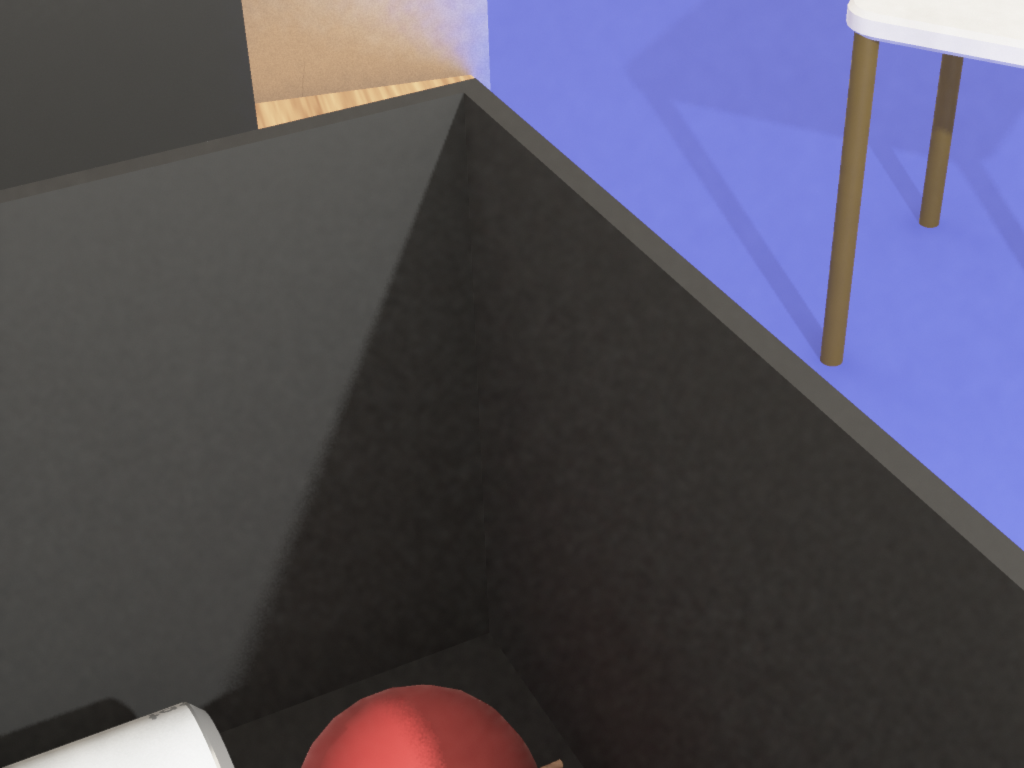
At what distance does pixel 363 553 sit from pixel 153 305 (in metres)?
0.13

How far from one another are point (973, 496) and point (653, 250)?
4.791ft

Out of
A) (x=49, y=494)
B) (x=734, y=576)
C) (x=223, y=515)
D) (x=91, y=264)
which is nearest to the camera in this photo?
(x=734, y=576)

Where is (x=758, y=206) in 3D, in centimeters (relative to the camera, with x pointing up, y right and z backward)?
(25.4, 35.3, -229.5)

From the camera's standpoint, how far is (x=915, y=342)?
2.01 m

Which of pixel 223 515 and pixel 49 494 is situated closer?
pixel 49 494

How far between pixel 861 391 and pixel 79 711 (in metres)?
1.52

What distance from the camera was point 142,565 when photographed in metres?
0.50

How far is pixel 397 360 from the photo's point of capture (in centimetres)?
50.4

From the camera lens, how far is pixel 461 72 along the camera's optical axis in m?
0.99

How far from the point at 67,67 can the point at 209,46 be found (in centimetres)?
4.7

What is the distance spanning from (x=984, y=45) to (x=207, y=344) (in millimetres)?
1356

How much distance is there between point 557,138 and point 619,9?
516 mm

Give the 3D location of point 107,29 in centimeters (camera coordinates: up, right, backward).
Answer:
(11.5, -13.1, -51.8)

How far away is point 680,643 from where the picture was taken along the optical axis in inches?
17.14

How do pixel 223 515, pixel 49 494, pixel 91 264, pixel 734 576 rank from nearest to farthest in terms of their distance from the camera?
pixel 734 576, pixel 91 264, pixel 49 494, pixel 223 515

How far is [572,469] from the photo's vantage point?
47.0 cm

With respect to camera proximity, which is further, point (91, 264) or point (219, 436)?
point (219, 436)

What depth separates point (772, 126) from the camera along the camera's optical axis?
8.195 ft

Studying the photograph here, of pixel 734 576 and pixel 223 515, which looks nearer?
pixel 734 576

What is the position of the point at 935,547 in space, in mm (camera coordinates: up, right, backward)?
(-32, 82, -311)

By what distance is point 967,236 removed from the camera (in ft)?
7.26

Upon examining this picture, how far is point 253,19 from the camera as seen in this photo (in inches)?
36.85
